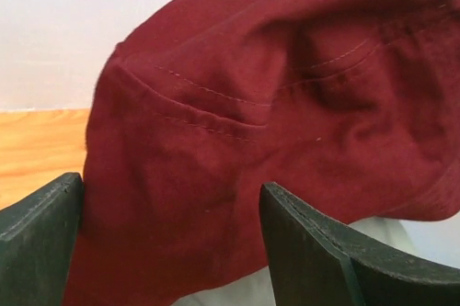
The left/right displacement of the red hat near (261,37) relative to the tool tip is 29 millimetres to the right.
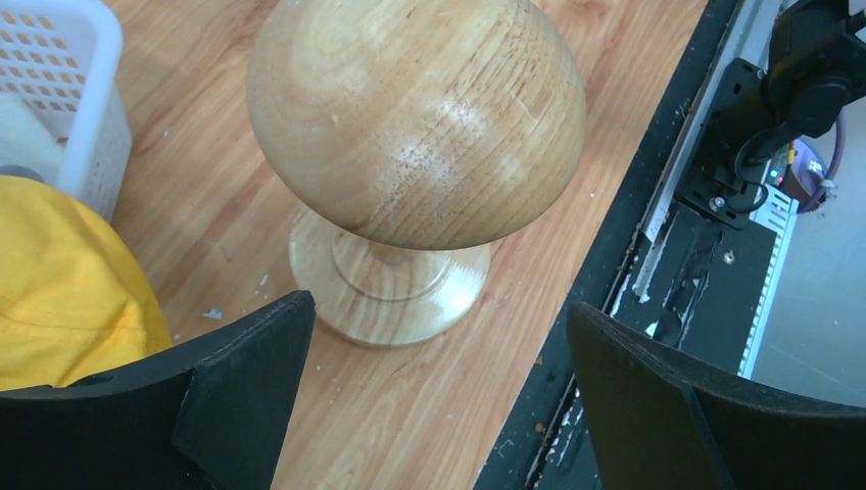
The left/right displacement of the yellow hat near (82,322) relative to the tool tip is 149 millimetres to the left.
